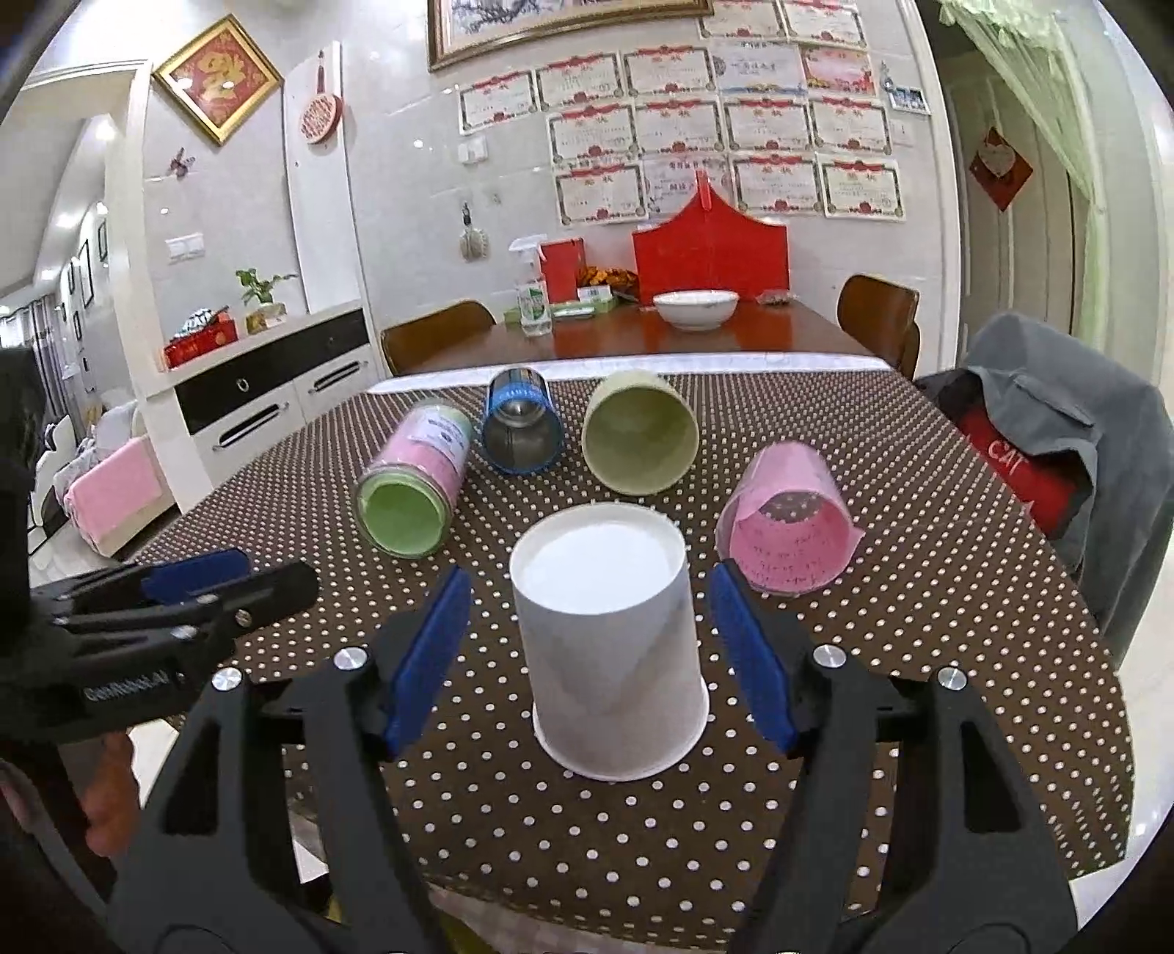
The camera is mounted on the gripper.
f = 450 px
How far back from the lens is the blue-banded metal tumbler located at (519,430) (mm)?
362 mm.
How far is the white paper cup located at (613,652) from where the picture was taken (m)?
0.112 m.
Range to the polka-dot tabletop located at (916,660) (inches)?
5.9 in.
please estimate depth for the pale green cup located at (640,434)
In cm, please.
34.3 cm.
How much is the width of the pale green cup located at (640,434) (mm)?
85 mm.
